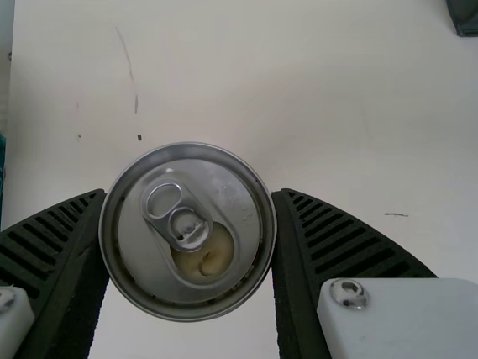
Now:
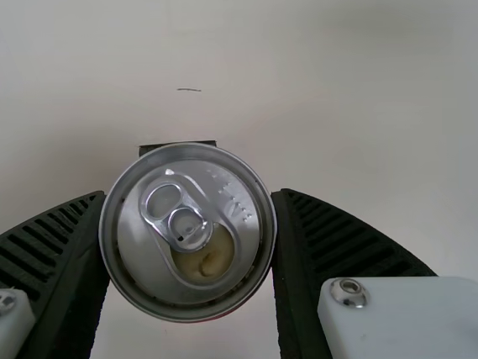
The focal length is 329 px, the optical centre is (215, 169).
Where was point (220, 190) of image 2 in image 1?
moved
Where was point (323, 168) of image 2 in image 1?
out of view
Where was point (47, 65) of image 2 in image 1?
hidden
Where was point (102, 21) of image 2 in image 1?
[304, 137]
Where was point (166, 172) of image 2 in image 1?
moved
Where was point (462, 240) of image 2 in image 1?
out of view
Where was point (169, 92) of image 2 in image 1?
[378, 220]
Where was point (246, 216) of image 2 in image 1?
moved
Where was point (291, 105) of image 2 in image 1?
out of view
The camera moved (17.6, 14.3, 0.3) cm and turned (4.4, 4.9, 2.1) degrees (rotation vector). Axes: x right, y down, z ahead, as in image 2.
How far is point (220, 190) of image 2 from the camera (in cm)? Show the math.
Same point in image 1: it moved, so can't triangulate
Depth by eye ≈ 10.9 cm
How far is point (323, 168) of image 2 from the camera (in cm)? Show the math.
Same point in image 1: out of view, so can't triangulate
Depth by eye ≈ 31.1 cm
